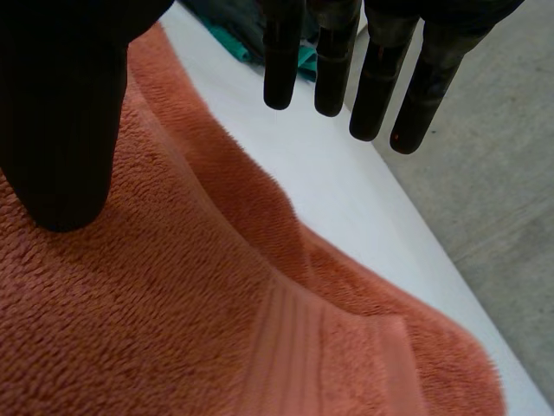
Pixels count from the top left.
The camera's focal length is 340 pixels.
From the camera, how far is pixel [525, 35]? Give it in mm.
About 532 millimetres.
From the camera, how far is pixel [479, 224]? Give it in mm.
About 500 millimetres.
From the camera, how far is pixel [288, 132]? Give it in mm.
About 350 millimetres.
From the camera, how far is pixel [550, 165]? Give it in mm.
About 455 millimetres.
